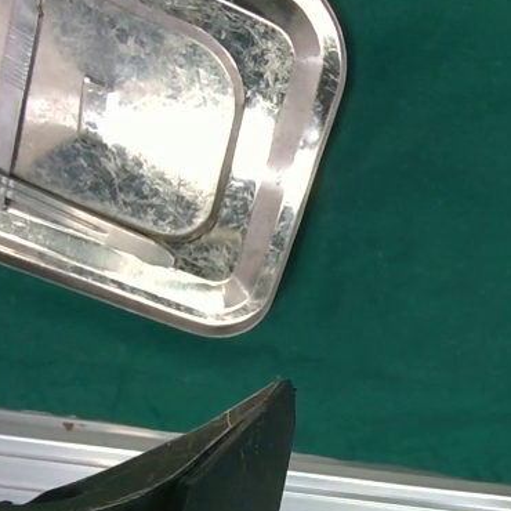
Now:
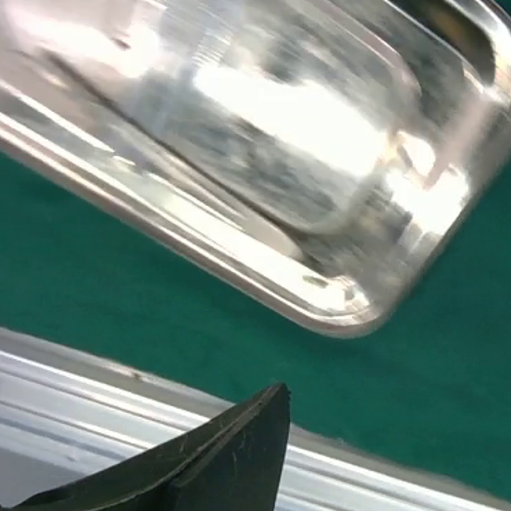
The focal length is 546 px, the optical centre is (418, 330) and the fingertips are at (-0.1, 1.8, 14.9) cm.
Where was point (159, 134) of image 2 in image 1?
[7, 167]
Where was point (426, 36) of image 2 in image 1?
[237, 15]
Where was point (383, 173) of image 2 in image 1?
[231, 161]
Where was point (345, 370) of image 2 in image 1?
[252, 371]
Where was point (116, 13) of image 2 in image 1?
out of view
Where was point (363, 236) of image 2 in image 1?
[231, 230]
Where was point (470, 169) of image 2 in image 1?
[309, 136]
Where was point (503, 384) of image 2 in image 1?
[413, 354]
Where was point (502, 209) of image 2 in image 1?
[353, 170]
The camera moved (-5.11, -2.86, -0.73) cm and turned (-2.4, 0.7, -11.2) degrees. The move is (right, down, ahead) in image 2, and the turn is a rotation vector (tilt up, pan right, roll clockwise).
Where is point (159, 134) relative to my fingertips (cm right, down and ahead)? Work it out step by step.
In image 1: (7, 167)
Lens distortion: small
Without the rotation = (7, 167) rotated by (2.4, -0.7, 11.2) degrees = (32, 60)
Parallax in x = 32 − 159 = -127 px
Pixels from centre = 32 − 418 = -386 px
Depth = (focal length × move right − pixels from centre × move ahead) / parallax = (546 × (-5.11) − (-386) × (-0.73)) / (-127) = (-2790.06 − 281.78) / (-127) = -3071.84 / (-127) = 24.2 cm
Right of the camera ≈ -11.6 cm
Down from the camera ≈ -8.8 cm
From the fingertips = (right, down, depth) − fingertips = (-11.6, -8.8, 24.2) − (-0.1, 1.8, 14.9) = (-11.5, -10.6, 9.3) cm
Would closing now pinch that exact spot? no
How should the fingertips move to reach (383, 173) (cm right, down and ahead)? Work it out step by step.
In image 1: (231, 161)
Lens distortion: small
Without the rotation = (231, 161) rotated by (2.4, -0.7, 11.2) degrees = (260, 100)
Parallax in x = 260 − 383 = -123 px
Pixels from centre = 260 − 418 = -158 px
Depth = (focal length × move right − pixels from centre × move ahead) / parallax = (546 × (-5.11) − (-158) × (-0.73)) / (-123) = (-2790.06 − 115.34) / (-123) = -2905.4 / (-123) = 23.6 cm
Right of the camera = (x − centre x) × depth / focal length = (383 − 418) × 23.6 / 546 = -1.5 cm
Down from the camera = (y − centre y) × depth / focal length = (173 − 330) × 23.6 / 546 = -6.8 cm
From the fingertips = (right, down, depth) − fingertips = (-1.5, -6.8, 23.6) − (-0.1, 1.8, 14.9) = (-1.4, -8.6, 8.7) cm
Would closing now pinch that exact spot? no
